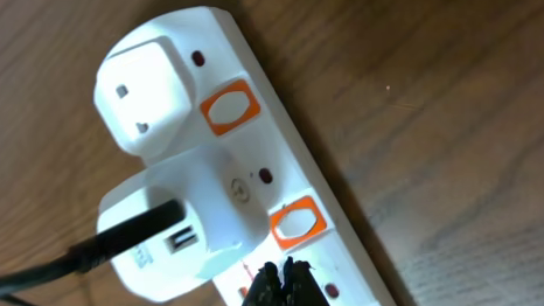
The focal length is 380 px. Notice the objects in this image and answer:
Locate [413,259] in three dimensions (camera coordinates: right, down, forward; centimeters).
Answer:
(6.2, 4.7, 16.4)

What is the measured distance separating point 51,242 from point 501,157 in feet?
0.894

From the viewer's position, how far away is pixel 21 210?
264mm

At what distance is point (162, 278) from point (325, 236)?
65 millimetres

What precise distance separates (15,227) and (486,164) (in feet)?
0.985

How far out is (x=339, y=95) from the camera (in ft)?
0.529

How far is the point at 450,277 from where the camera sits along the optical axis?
15.9 cm

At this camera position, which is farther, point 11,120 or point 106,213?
point 11,120

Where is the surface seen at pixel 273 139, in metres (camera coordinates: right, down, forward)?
(0.001, -0.005, 0.153)

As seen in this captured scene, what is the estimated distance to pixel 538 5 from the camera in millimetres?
129

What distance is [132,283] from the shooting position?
0.484 feet

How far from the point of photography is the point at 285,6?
0.531ft

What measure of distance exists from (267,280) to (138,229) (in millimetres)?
51

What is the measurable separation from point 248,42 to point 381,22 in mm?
58

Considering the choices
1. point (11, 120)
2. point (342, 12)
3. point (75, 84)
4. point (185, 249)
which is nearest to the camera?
point (185, 249)

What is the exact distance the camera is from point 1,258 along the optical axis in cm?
28.7

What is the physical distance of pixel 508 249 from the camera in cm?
14.8

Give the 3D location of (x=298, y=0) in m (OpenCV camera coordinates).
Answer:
(0.011, -0.063, 0.159)

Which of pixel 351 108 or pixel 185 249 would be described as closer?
pixel 185 249

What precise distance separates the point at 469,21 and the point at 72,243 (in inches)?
10.12

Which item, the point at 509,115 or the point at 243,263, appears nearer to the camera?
the point at 509,115

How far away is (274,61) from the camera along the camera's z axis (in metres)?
0.169

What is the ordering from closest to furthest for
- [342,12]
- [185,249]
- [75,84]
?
[185,249] → [342,12] → [75,84]
